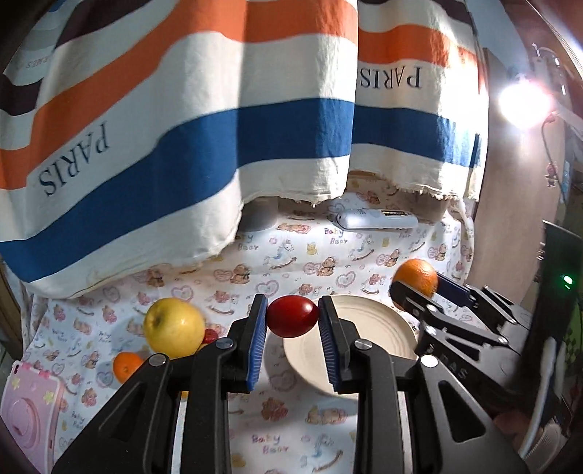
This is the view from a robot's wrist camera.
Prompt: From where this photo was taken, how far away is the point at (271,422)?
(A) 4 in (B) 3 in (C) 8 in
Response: C

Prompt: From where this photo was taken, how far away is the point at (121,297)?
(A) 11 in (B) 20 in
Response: A

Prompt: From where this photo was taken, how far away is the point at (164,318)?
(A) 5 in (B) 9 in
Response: B

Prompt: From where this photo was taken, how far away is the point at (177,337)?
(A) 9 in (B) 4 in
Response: A

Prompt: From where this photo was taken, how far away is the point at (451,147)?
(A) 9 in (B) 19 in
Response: A

